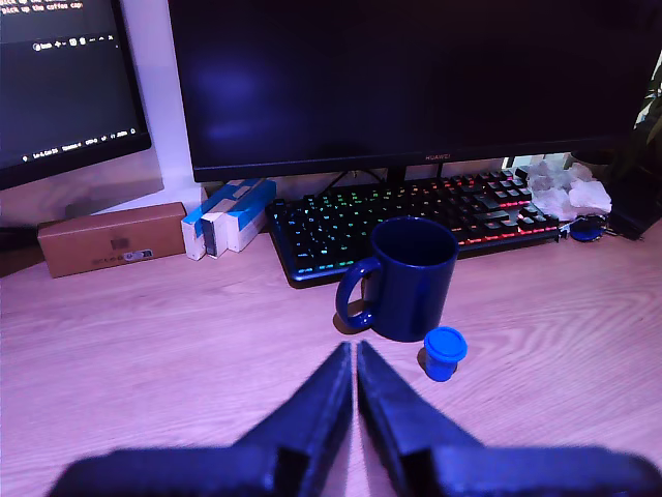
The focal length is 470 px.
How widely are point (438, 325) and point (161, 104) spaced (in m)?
0.370

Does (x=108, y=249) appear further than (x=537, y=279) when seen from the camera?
No

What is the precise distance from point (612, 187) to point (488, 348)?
377 mm

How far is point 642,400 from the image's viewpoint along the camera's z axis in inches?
16.60

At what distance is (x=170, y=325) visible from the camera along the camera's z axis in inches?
18.12

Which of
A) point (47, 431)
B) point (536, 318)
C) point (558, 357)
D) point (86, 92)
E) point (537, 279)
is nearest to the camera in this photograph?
point (47, 431)

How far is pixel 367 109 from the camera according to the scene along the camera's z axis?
1.555 ft

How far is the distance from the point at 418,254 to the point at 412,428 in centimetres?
41.1

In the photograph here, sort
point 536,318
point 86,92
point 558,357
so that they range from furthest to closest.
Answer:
1. point 536,318
2. point 558,357
3. point 86,92

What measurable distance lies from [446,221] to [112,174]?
0.392 meters

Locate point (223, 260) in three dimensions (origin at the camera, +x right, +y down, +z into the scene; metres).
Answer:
(-0.128, 0.009, 0.542)

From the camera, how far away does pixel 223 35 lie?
0.403 metres

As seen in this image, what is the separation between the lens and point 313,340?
0.456m

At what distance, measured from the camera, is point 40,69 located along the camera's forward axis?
386 millimetres

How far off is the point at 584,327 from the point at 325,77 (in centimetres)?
36.7

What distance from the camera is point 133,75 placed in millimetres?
456

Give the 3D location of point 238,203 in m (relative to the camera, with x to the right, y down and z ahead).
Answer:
(-0.111, -0.057, 0.543)

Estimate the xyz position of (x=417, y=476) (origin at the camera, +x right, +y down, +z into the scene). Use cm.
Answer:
(1.1, 2.8, 6.0)

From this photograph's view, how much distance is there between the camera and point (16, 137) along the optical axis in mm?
386

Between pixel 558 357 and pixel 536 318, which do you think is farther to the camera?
pixel 536 318

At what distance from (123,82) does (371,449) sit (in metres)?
0.458

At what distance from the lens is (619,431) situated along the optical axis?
0.396 metres

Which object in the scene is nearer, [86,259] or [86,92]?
[86,92]
